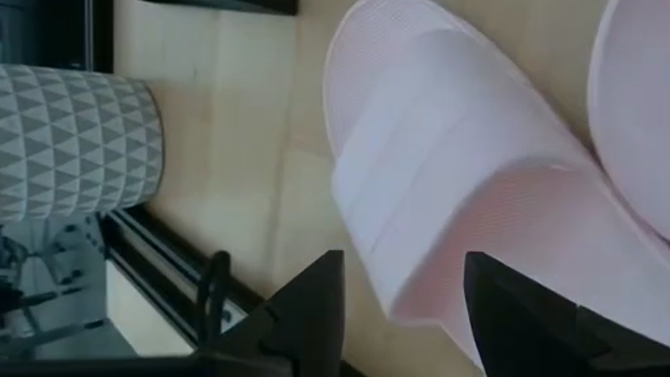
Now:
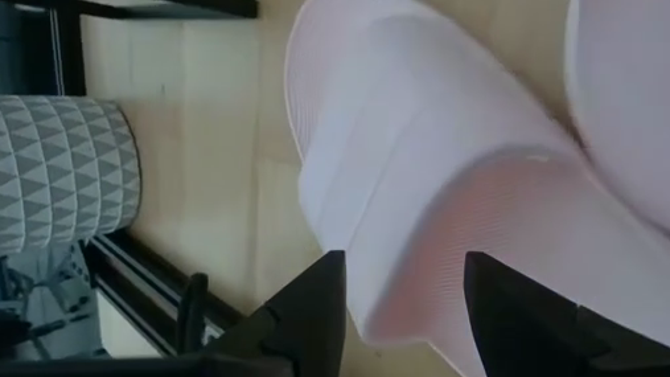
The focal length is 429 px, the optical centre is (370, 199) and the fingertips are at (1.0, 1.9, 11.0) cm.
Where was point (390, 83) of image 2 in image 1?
[430, 91]
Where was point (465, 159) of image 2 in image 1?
[492, 167]
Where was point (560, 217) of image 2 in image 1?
[572, 221]
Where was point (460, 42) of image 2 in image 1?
[494, 59]
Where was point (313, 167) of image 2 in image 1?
[348, 164]
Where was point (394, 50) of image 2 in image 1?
[436, 62]
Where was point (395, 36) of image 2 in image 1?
[436, 49]
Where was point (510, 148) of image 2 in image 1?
[532, 159]
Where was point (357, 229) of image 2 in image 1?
[387, 223]
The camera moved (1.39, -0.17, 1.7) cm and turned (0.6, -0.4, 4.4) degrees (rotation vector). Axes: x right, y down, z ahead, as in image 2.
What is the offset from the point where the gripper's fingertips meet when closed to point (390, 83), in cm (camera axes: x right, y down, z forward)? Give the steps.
Match in image 1: (430, 91)
Lens distortion: small
Corrected for the turn = (430, 91) rotated by (-0.6, 0.4, -4.4) degrees = (425, 91)
Shift in x = 425 − 390 = 35 px
Pixels from centre = 425 − 370 = 55 px
Depth = (focal length × move right − pixels from centre × move ahead) / shift = (429 × 1.39 − 55 × 1.7) / 35 = (596.31 − 93.5) / 35 = 502.81 / 35 = 14.4 cm
Right of the camera = (x − centre x) × depth / focal length = (390 − 370) × 14.4 / 429 = 0.7 cm
Down from the camera = (y − centre y) × depth / focal length = (83 − 199) × 14.4 / 429 = -3.9 cm
Offset = (right, down, depth) − fingertips = (0.7, -3.9, 14.4) − (1.0, 1.9, 11.0) = (-0.3, -5.8, 3.4) cm
Between the fingers? no
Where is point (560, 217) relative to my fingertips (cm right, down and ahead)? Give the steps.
Match in image 1: (572, 221)
Lens distortion: small
Corrected for the turn = (572, 221) rotated by (-0.6, 0.4, -4.4) degrees = (577, 210)
Shift in x = 577 − 560 = 17 px
Pixels from centre = 577 − 370 = 207 px
Depth = (focal length × move right − pixels from centre × move ahead) / shift = (429 × 1.39 − 207 × 1.7) / 17 = (596.31 − 351.9) / 17 = 244.41 / 17 = 14.4 cm
Right of the camera = (x − centre x) × depth / focal length = (560 − 370) × 14.4 / 429 = 6.4 cm
Down from the camera = (y − centre y) × depth / focal length = (217 − 199) × 14.4 / 429 = 0.6 cm
Offset = (right, down, depth) − fingertips = (6.4, 0.6, 14.4) − (1.0, 1.9, 11.0) = (5.4, -1.3, 3.4) cm
Between the fingers? no
